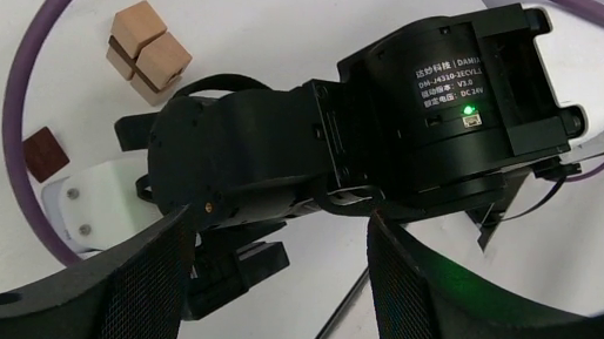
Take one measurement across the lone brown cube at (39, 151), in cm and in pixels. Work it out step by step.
Physical size ≈ 3.7 cm
Edge pixels: (29, 136), (55, 173)
Size in the image = sqrt((55 - 29)^2 + (173 - 136)^2) = 45 px
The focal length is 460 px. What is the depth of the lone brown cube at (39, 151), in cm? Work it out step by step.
Depth = focal length * physical size / size in the image = 460 * 3.7 / 45 = 37.8 cm
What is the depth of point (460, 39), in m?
0.187
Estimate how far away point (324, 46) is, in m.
0.559
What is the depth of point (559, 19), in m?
0.192
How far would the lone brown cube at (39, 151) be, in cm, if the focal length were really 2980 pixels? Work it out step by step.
Depth = focal length * physical size / size in the image = 2980 * 3.7 / 45 = 245.0 cm
